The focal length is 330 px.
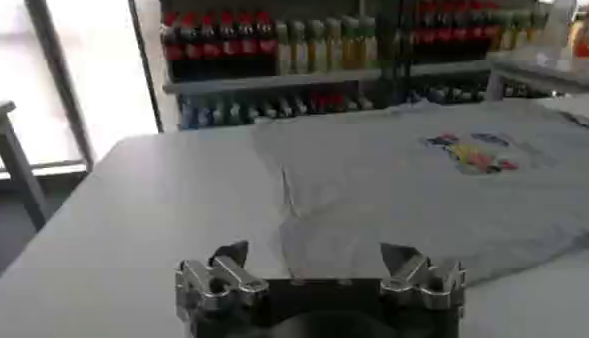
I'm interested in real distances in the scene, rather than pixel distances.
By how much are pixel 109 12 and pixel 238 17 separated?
85.4 centimetres

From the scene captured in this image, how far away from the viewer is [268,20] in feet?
4.308

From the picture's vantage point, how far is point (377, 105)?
1516 mm

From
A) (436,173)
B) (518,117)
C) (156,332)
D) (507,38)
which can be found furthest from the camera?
(507,38)

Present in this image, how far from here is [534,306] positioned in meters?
0.255

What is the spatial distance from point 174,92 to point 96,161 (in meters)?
1.057

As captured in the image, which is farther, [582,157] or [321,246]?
[582,157]

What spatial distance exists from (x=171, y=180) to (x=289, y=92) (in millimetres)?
1190

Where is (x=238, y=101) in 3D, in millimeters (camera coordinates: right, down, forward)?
(-258, -313, 1534)

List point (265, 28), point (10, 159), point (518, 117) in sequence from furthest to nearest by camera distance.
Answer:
point (265, 28)
point (10, 159)
point (518, 117)

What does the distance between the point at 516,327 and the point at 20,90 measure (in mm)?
2365

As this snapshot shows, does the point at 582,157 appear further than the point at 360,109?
No

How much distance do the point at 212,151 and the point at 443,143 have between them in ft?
1.240

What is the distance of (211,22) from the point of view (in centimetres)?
129.3

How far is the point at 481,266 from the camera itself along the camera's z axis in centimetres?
29.4

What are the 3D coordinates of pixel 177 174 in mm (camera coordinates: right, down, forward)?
(-170, 8, 483)

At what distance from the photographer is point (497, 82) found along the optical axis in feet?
4.276

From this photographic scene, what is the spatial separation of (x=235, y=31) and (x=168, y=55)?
276 millimetres

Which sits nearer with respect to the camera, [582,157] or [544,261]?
[544,261]

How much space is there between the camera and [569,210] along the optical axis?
1.191 feet

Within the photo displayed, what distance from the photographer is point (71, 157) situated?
2.020 metres

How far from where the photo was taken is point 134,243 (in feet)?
1.140

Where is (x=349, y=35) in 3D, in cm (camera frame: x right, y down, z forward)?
(22.3, -54.7, 134.7)
